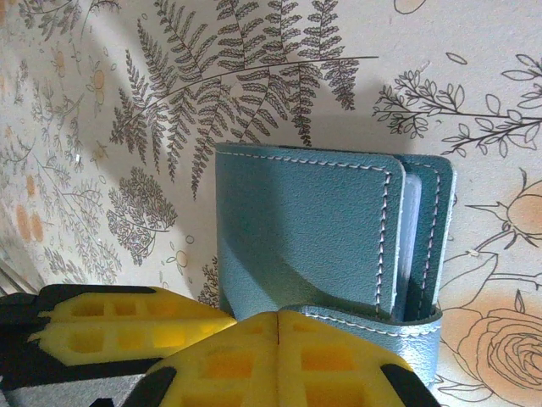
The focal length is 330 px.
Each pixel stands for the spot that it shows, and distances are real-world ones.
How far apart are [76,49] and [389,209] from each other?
22.6cm

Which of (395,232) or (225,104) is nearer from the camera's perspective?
(395,232)

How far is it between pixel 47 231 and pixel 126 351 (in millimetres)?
248

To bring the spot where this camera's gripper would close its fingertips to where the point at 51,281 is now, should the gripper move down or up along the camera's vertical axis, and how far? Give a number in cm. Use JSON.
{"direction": "down", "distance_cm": 3.8}

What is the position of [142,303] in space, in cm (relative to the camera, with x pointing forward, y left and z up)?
(12.5, 5.0, -3.8)

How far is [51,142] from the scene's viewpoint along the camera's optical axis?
0.258 m

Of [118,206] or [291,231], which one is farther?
[118,206]

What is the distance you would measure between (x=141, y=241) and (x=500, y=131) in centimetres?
17.8

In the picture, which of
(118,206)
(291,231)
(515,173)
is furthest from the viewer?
(118,206)

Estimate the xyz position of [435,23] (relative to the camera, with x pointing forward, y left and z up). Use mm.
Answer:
(86, -43, 47)

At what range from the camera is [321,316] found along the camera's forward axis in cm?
9.5

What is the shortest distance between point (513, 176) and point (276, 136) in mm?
74

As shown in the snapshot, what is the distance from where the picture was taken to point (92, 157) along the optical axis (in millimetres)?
217

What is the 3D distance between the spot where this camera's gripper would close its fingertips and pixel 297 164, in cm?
4.7

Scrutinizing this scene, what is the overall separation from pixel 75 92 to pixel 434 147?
227 mm

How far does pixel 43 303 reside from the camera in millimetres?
111

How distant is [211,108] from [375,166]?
86 mm

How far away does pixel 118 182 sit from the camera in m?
0.201

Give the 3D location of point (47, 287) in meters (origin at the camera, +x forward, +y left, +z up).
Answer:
(0.120, 0.083, -0.031)

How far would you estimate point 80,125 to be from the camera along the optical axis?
0.726 ft

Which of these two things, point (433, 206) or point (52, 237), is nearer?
point (433, 206)

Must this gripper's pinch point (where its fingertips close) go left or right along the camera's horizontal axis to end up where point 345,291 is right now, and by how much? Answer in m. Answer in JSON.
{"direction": "right", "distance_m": 0.019}

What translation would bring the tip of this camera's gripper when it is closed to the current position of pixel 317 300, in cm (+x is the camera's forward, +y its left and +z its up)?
(0.6, -1.2, 0.7)

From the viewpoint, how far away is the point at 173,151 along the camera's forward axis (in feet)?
0.532

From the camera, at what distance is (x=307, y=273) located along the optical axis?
99 millimetres

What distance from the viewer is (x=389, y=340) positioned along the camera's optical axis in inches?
3.36

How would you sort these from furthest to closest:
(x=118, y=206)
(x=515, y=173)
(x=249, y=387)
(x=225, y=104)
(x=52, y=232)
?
(x=52, y=232)
(x=118, y=206)
(x=225, y=104)
(x=515, y=173)
(x=249, y=387)
